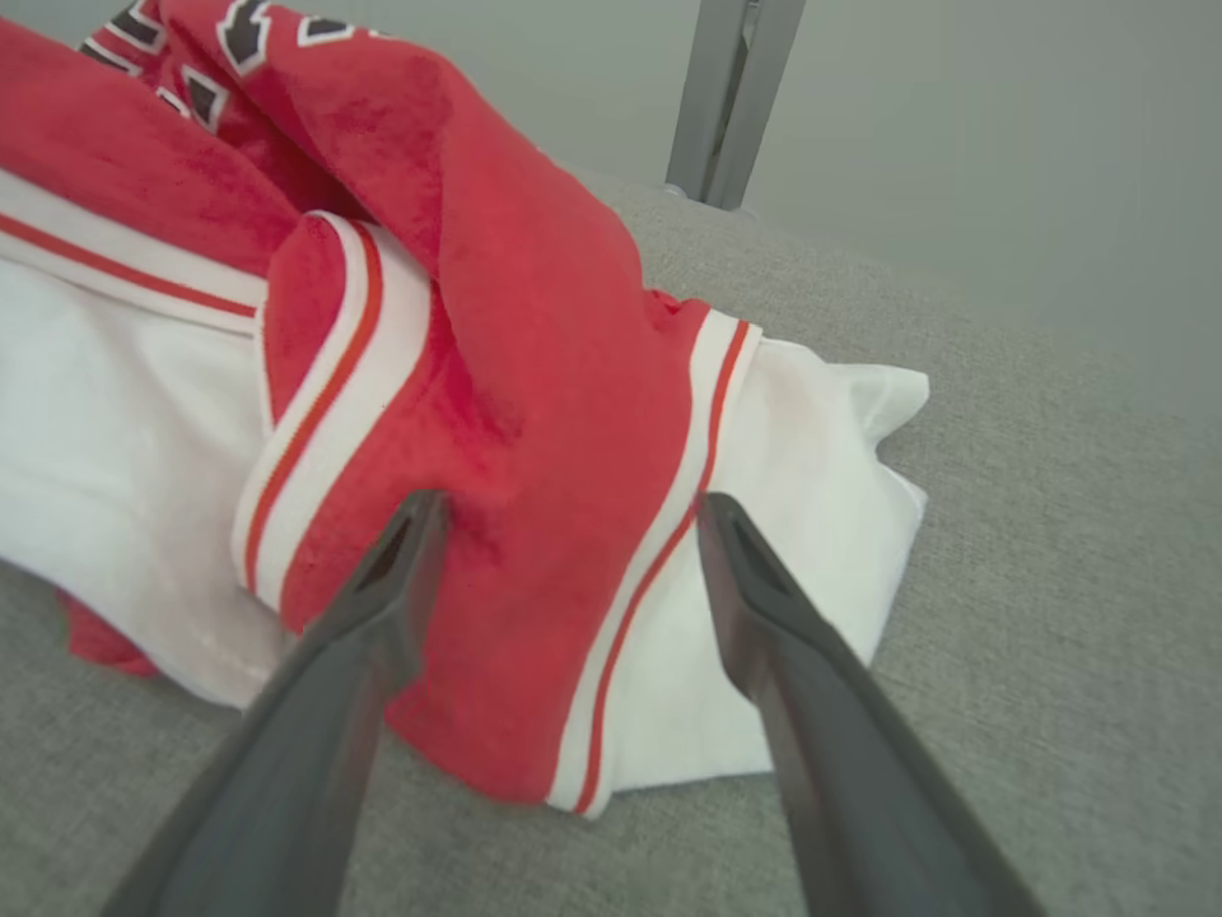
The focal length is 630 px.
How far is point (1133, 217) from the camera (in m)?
0.459
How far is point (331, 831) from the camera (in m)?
0.064
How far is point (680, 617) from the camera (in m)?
0.138
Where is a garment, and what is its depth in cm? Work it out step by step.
Pixel: (159, 367)
Opposite edges: (137, 645), (467, 84)
Size in pixels = √((467 − 137)² + (645 − 84)²) = 651 px
Actual size ≈ 12.3 cm
Depth = focal length × actual size / size in pixels = 630 × 12.3 / 651 = 11.9 cm
